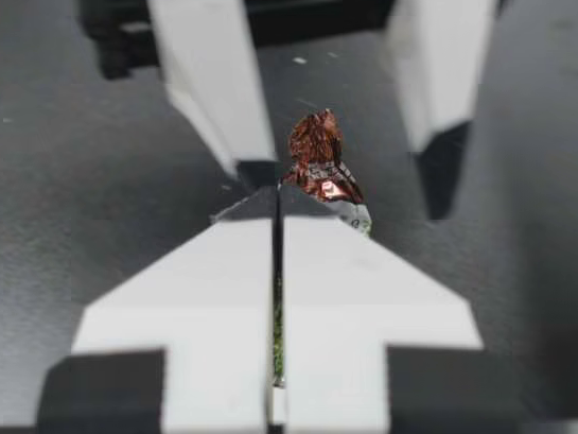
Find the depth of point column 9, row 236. 0.375 meters
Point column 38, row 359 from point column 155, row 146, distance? 0.140 meters
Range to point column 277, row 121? 0.410 meters
